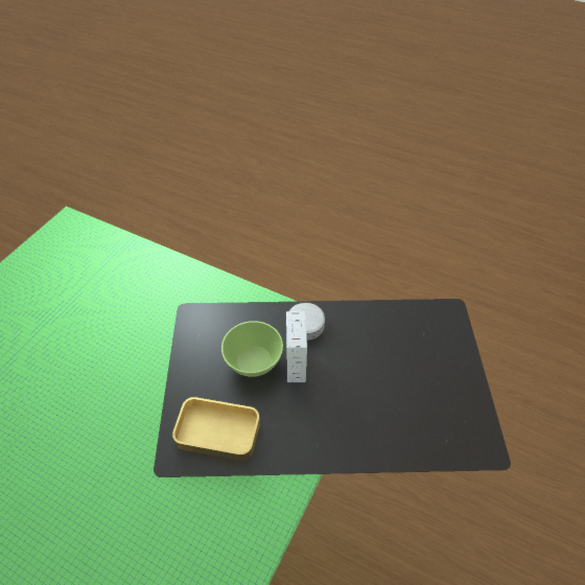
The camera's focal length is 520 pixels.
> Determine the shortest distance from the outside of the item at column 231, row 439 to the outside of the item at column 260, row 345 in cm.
6.2 cm
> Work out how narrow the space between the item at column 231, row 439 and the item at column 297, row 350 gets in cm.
9.8 cm
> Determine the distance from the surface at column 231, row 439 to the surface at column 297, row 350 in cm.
21.8 cm
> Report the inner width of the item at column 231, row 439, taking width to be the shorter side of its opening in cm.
9.0 cm
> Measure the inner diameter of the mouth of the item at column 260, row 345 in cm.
12.3 cm
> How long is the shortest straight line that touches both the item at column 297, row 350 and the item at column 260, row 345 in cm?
0.8 cm
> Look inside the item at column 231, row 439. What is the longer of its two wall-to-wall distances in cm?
14.8 cm
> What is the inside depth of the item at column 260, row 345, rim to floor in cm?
5.4 cm
